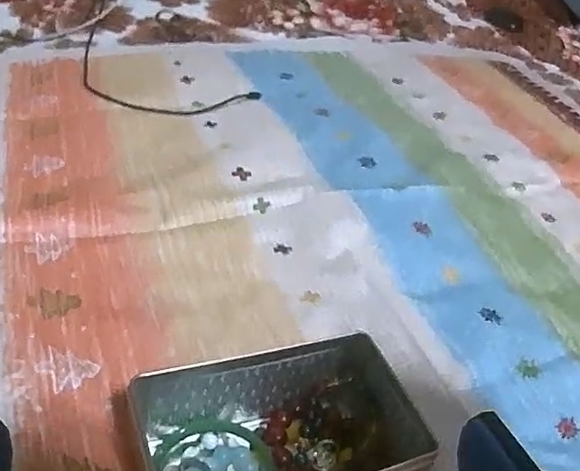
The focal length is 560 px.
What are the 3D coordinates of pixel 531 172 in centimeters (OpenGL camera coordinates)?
(30.8, 8.2, -65.8)

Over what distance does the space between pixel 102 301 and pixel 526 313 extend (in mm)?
345

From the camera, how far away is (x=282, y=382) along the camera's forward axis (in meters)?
0.315

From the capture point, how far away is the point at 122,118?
596 millimetres

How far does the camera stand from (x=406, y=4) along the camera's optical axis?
3.502 feet

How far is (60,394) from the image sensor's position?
1.014ft

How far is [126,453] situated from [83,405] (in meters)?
0.042

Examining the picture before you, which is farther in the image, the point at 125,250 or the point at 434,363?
the point at 125,250

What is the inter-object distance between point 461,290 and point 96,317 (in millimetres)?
295

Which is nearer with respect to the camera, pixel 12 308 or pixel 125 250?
pixel 12 308

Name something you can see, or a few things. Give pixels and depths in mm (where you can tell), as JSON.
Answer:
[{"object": "striped cloth", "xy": [134, 230], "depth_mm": 453}, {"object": "green bangle", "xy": [215, 447]}, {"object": "floral bedspread", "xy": [314, 4], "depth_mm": 994}, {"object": "black charging cable", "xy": [183, 112]}]

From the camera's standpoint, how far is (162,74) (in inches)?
27.74

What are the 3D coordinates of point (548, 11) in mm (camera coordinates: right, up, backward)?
(626, 537, -1150)

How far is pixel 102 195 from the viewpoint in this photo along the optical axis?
48.2 centimetres

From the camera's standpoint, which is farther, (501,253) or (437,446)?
(501,253)

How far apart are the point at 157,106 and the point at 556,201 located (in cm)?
48.9

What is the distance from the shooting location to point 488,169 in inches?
25.14

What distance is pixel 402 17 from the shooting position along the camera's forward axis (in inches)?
40.71
